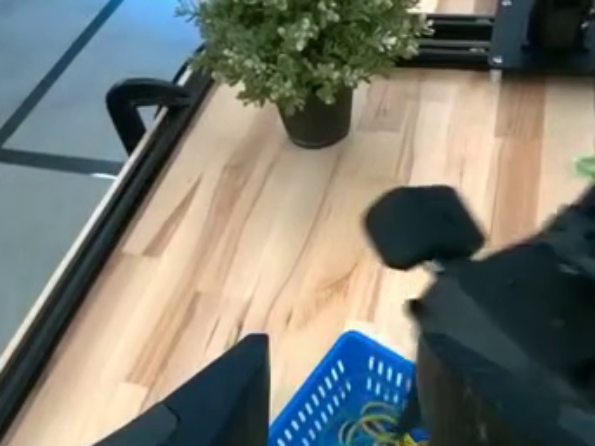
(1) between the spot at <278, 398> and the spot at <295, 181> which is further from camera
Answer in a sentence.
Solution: Comparing the spot at <278, 398> with the spot at <295, 181>, the object at greater depth is the spot at <295, 181>.
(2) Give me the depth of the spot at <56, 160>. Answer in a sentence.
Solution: Judging by eye, the spot at <56, 160> is 196.4 cm from the camera.
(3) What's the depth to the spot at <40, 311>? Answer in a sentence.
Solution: Seen from the camera, the spot at <40, 311> lies at a depth of 46.0 cm.
